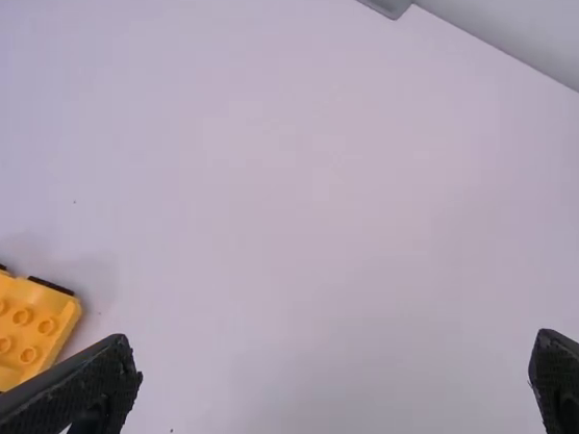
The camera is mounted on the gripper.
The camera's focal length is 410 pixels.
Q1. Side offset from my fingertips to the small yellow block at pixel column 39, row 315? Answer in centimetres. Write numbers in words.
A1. Left seventeen centimetres

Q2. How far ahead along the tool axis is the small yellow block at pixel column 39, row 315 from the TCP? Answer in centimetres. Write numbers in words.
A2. Eleven centimetres

